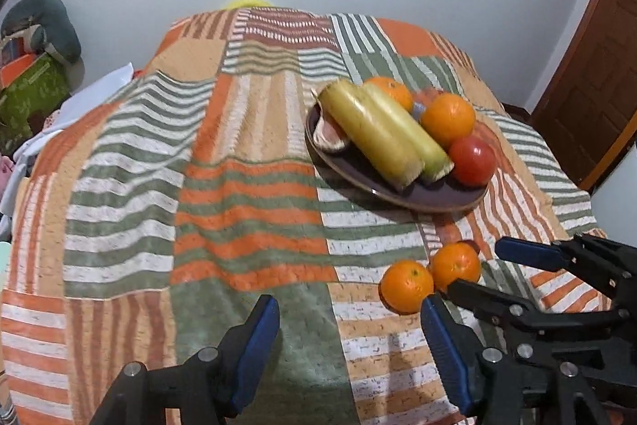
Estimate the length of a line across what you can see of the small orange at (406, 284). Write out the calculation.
Physical size ~ 3.2 cm
Edges: (390, 306), (422, 265)
Apparent size = sqrt((422 - 390)**2 + (306 - 265)**2) = 52 px
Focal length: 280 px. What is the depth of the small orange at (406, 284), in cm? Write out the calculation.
Distance from the camera = focal length * physical size / apparent size = 280 * 3.2 / 52 = 17.2 cm
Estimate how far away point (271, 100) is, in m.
0.286
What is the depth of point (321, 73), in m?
0.354
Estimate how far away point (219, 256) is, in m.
0.167
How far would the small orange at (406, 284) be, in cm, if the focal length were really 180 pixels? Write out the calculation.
Distance from the camera = focal length * physical size / apparent size = 180 * 3.2 / 52 = 11.1 cm
